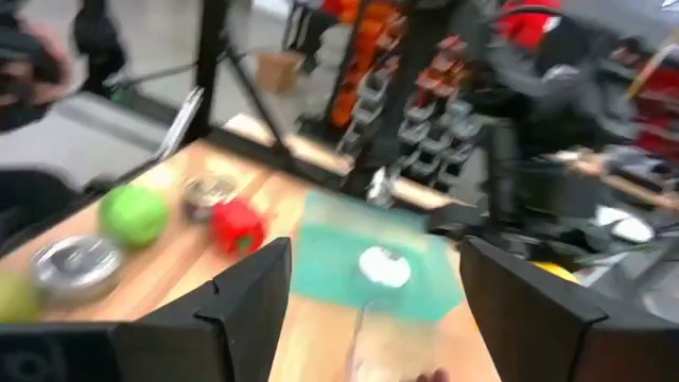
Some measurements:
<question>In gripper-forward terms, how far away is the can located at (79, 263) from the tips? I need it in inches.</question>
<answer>9.2 inches.</answer>
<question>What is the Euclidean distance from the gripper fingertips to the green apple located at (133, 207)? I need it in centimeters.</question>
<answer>42.7 centimeters.</answer>
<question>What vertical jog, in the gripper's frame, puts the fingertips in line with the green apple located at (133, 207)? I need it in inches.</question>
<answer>Down by 4.5 inches.</answer>
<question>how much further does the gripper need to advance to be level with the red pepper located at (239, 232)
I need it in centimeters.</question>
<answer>33.2 centimeters.</answer>
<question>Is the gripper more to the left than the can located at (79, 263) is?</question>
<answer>No.</answer>
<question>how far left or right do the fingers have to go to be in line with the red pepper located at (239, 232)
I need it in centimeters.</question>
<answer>Left by 15.2 centimeters.</answer>
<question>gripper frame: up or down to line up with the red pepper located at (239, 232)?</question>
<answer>Down.</answer>
